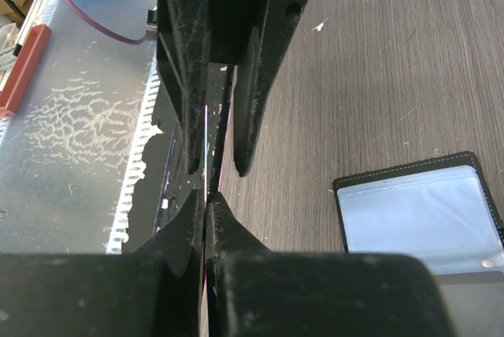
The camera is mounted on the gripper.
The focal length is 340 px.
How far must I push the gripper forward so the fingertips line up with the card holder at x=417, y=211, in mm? Roughly 47mm.
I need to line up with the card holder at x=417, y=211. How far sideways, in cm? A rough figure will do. 16cm to the right.
